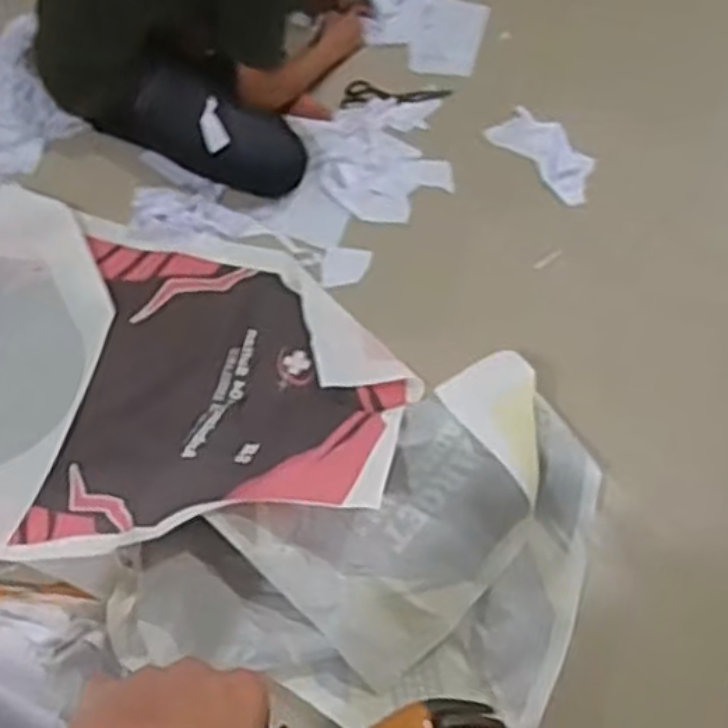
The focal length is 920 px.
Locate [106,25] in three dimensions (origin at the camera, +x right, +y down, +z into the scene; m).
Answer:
(-0.464, -0.610, 1.640)

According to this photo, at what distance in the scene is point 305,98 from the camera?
1.794m

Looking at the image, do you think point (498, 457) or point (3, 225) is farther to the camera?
point (3, 225)

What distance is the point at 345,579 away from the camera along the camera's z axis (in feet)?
4.298

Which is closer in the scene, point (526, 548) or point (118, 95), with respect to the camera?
point (526, 548)

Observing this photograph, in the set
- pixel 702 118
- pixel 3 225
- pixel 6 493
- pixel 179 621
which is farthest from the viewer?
pixel 702 118

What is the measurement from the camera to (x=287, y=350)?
5.119 feet

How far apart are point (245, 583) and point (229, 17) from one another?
3.203ft

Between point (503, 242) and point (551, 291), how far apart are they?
12.7 centimetres

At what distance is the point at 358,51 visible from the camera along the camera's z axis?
1.883m

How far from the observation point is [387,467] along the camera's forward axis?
4.147ft

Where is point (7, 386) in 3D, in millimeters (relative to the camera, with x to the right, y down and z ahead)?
(-590, 37, 1490)

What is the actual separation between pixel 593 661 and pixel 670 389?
46.1 centimetres

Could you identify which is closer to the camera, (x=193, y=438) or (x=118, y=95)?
(x=193, y=438)

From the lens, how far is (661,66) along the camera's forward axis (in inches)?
74.67

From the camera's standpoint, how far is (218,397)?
60.30 inches

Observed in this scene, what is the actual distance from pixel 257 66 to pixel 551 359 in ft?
2.453

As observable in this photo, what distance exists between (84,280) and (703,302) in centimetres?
104.2

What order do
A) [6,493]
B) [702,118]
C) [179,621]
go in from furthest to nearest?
[702,118]
[6,493]
[179,621]

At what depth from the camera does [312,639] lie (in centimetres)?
128.5

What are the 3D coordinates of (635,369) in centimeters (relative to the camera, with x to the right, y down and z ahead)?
(46.0, 1.0, 159.0)

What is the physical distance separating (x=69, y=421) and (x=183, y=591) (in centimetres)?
37.7

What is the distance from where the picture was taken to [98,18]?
1.637 metres
